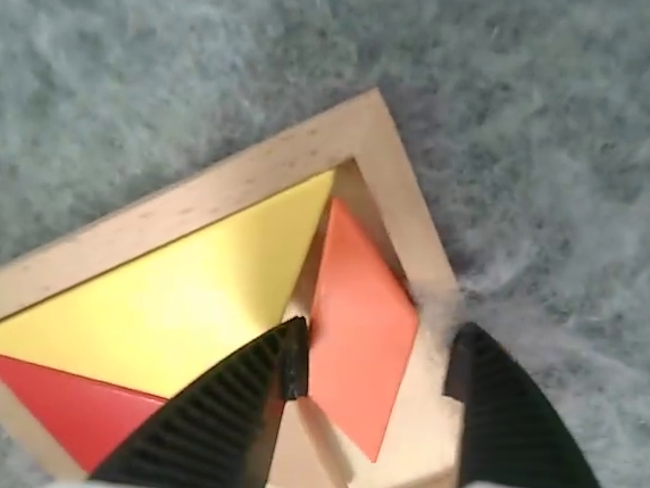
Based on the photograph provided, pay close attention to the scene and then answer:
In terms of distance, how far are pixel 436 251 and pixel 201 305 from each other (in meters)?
0.056

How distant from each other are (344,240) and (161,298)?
0.045 metres

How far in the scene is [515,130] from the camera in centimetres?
10.8

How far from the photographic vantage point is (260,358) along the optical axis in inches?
4.32

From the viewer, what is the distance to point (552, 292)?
0.405 feet

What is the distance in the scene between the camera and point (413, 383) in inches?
5.35

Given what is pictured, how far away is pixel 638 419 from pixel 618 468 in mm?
19

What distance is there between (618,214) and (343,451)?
0.317ft

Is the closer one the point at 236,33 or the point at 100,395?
the point at 236,33

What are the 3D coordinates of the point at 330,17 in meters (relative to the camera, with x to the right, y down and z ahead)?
(0.001, -0.045, 0.102)

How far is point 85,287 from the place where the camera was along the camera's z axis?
121mm

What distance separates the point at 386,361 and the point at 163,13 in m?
0.091

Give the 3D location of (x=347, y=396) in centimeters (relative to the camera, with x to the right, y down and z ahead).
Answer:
(0.6, 3.9, 13.0)

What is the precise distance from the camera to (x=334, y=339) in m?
0.121

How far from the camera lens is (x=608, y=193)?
4.43 inches

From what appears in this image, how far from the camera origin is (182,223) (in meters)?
0.113

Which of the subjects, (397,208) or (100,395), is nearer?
(397,208)

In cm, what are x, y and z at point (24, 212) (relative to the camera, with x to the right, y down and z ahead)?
(-7.0, -0.7, 12.4)

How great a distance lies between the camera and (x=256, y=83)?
0.108 metres
